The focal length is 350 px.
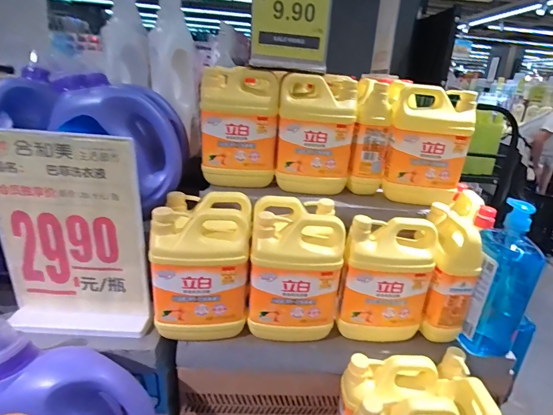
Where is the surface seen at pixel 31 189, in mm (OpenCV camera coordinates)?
(-367, -27, 553)

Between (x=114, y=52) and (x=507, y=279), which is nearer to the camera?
(x=507, y=279)

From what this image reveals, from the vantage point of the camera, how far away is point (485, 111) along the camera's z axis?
3.650 feet

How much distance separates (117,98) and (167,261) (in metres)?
0.313

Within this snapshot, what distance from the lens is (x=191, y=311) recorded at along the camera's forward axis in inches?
21.98

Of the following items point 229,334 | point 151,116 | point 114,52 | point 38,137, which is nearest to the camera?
point 38,137

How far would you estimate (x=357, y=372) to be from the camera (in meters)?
0.534

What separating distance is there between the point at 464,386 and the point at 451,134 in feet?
1.413

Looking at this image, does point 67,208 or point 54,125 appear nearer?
point 67,208

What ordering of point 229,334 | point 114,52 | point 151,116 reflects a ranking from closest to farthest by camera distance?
1. point 229,334
2. point 151,116
3. point 114,52

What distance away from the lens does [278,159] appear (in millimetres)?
701

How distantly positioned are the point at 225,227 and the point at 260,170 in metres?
0.196

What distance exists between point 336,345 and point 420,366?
0.143 m

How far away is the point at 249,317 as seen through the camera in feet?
1.916

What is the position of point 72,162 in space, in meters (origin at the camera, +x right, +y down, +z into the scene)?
(-0.296, -0.065, 0.529)

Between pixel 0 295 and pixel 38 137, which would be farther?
pixel 0 295

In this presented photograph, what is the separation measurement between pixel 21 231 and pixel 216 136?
345mm

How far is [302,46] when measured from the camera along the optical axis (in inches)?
26.97

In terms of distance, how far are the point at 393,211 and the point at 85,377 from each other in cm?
58.1

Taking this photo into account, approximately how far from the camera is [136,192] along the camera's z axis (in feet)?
1.785

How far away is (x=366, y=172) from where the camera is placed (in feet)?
2.279

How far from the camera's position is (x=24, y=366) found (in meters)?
0.485

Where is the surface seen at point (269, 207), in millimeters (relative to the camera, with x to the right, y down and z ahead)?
(-11, 1, 612)
